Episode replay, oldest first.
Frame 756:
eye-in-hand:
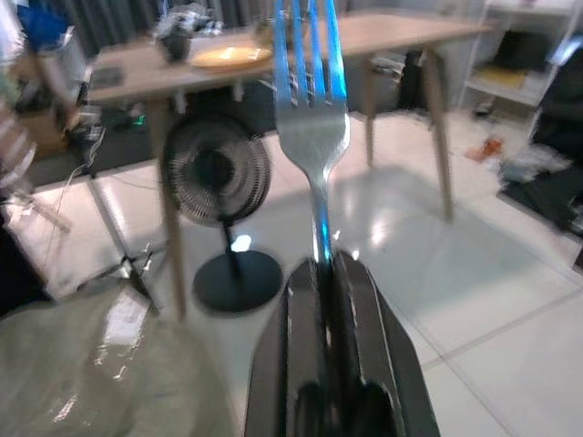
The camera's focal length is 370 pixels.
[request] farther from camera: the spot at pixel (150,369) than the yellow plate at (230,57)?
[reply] no
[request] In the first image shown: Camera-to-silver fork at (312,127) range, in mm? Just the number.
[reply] 126
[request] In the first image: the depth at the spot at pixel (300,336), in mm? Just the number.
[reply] 73
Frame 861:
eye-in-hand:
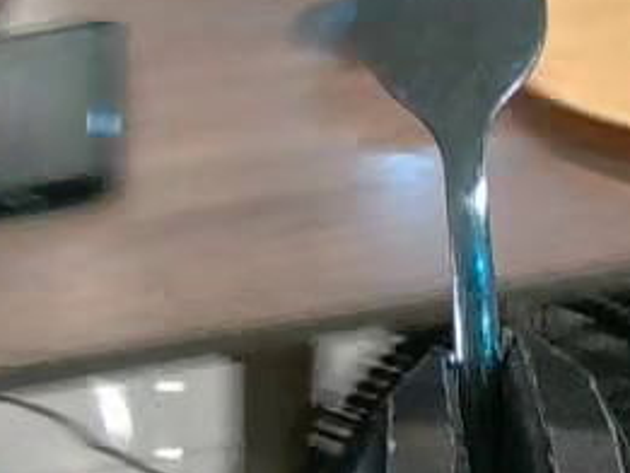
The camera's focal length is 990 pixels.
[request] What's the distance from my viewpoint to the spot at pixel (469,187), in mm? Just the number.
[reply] 114
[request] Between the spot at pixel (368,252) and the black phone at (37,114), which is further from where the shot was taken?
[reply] black phone at (37,114)
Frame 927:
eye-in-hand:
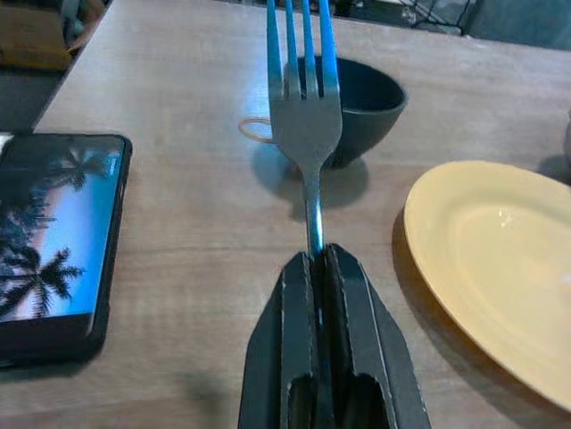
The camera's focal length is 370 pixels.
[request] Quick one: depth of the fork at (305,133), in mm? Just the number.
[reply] 121
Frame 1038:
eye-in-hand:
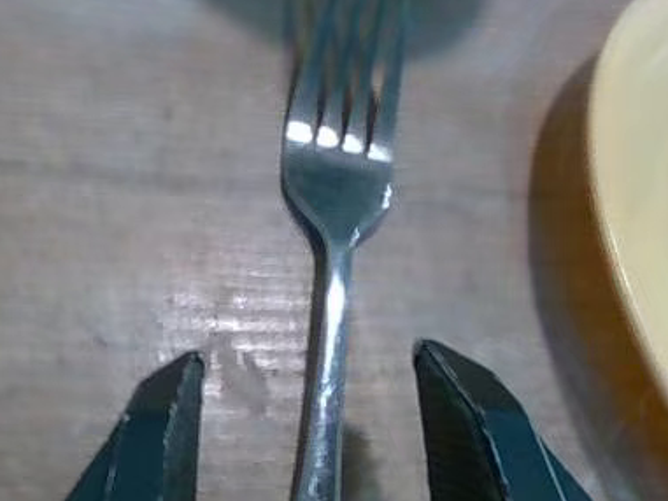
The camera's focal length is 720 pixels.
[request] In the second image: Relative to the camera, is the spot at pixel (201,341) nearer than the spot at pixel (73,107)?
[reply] yes
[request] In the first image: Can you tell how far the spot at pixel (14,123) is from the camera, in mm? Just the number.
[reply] 1305
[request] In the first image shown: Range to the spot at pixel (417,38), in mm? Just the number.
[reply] 1003
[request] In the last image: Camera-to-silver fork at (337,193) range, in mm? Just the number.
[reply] 143
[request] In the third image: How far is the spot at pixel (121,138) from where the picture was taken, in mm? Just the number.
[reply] 251
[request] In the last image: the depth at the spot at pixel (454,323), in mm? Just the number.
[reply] 144
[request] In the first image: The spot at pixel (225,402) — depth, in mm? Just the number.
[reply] 676
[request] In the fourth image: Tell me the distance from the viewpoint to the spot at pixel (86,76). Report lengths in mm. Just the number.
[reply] 139
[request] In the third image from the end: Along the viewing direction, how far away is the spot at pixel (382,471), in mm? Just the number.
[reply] 81
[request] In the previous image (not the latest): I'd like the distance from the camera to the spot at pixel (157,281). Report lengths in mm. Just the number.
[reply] 185
